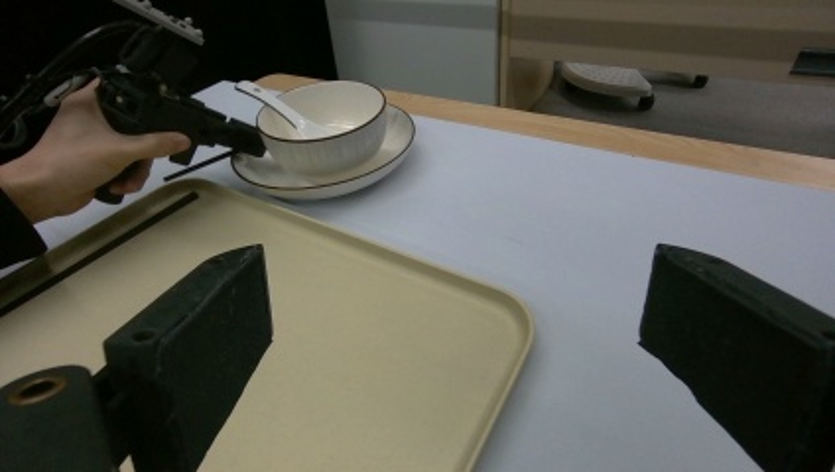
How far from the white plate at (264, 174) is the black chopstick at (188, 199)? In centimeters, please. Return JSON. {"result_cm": 7.6}
